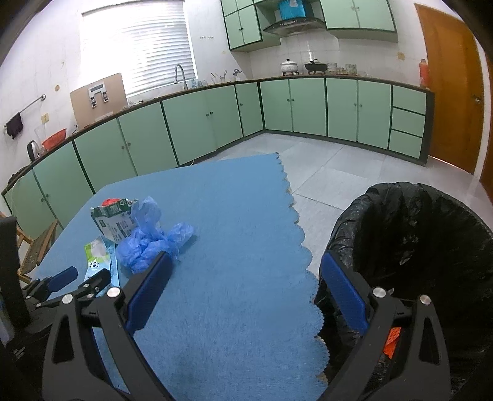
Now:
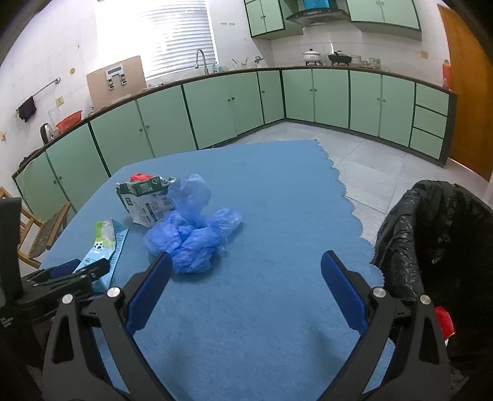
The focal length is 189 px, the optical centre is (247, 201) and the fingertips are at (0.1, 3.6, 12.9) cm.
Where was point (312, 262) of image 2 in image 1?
[251, 270]
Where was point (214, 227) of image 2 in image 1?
[169, 240]
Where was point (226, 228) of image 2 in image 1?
[179, 241]
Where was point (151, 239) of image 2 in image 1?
[120, 251]
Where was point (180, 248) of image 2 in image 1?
[139, 257]
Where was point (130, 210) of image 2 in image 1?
[103, 231]
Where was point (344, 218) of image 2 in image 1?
[288, 228]
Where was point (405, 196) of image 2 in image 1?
[353, 202]
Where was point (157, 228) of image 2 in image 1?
[124, 242]
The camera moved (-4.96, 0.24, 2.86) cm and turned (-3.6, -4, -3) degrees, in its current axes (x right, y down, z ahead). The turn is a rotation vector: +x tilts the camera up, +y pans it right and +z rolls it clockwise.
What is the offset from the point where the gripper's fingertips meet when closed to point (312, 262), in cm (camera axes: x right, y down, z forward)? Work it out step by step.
In image 1: (251, 270)
Lens distortion: too large to triangulate
Depth by eye ≈ 16.9 cm
Right of the camera ≈ 6.3 cm
Down from the camera ≈ 5.9 cm
Offset = (right, down, depth) - fingertips = (6.3, 5.9, 16.9) - (0.1, 3.6, 12.9) = (6.2, 2.3, 4.0) cm
If I closed now, would that point be between the fingertips? no
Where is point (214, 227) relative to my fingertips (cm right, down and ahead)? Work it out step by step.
In image 1: (169, 240)
Lens distortion: too large to triangulate
Depth by eye ≈ 19.7 cm
Right of the camera = (x - centre x) · depth / focal length = (214 - 247) · 19.7 / 189 = -3.4 cm
Down from the camera = (y - centre y) · depth / focal length = (227 - 201) · 19.7 / 189 = 2.7 cm
Offset = (right, down, depth) - fingertips = (-3.4, 2.7, 19.7) - (0.1, 3.6, 12.9) = (-3.5, -0.9, 6.8) cm
If I closed now, would that point be between the fingertips? no
